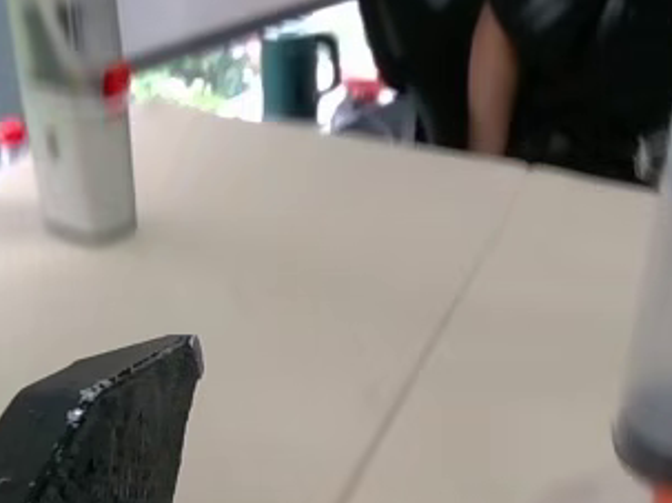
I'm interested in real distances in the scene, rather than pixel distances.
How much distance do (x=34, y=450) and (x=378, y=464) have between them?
1.183 ft

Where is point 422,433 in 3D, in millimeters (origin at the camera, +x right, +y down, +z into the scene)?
(44, 93, 439)

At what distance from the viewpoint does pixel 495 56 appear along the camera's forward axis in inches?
39.45

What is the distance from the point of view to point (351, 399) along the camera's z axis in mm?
461

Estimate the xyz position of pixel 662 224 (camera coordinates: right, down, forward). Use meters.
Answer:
(0.080, -0.007, 0.209)

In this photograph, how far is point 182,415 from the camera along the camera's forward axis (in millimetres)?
97

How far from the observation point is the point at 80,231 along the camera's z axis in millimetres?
590

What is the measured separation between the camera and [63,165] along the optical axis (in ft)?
1.884

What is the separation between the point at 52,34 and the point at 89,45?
2.2cm

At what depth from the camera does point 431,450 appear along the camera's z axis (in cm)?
42.7

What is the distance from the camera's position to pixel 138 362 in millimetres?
88

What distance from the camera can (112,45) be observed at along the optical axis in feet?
1.850

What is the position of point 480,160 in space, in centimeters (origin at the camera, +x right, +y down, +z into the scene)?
(12.9, -8.0, 77.6)

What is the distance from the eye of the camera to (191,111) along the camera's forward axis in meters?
0.838
